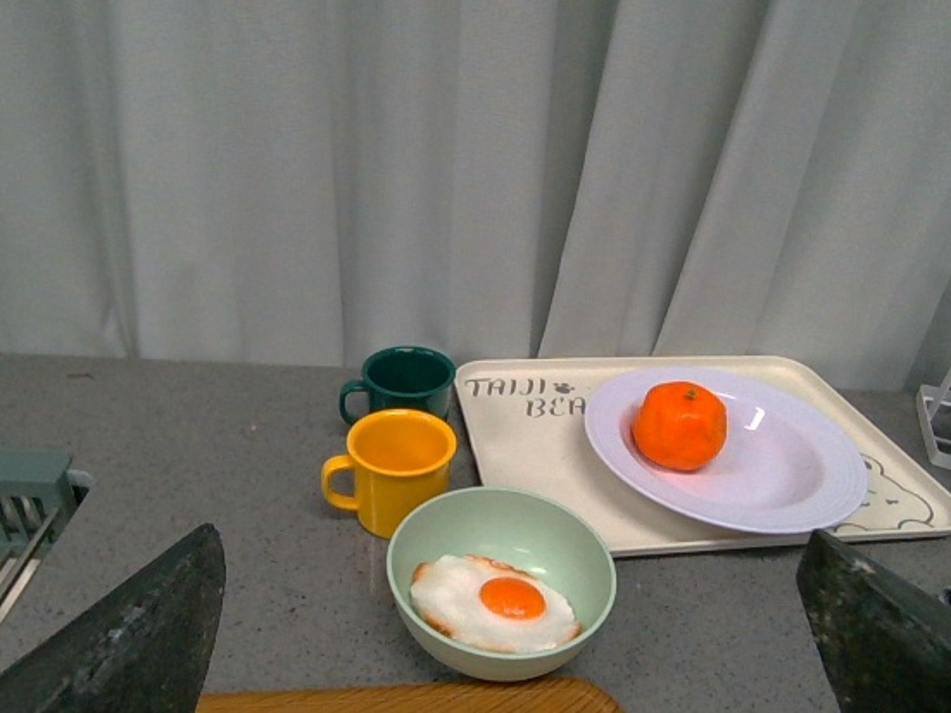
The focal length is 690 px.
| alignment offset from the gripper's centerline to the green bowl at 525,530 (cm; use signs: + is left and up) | -4.5, -22.4 |
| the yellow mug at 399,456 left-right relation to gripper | left |
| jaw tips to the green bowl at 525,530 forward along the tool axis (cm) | 28.3 |
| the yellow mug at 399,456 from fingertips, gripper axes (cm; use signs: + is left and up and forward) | 4.1, -21.0, 35.2 |
